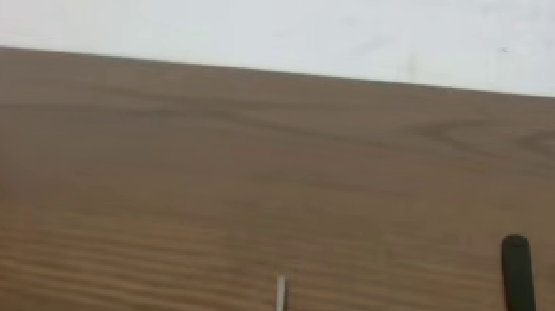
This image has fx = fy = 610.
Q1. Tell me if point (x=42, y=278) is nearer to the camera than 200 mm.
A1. no

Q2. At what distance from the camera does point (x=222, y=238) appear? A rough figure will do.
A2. approx. 412 mm

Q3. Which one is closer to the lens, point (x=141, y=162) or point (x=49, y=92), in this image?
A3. point (x=141, y=162)

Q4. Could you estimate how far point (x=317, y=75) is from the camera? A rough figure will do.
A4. approx. 641 mm

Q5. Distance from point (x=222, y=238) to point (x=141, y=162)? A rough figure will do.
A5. approx. 130 mm

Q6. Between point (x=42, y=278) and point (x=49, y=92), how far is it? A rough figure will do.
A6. approx. 289 mm

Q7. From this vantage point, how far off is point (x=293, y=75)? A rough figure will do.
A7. approx. 643 mm

